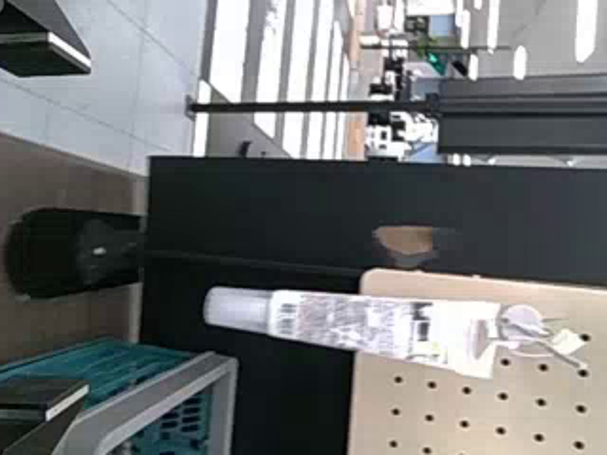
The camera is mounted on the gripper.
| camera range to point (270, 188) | 44.6 centimetres |
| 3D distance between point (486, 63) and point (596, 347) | 503.4 centimetres |
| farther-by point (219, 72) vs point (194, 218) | 180.8 centimetres |
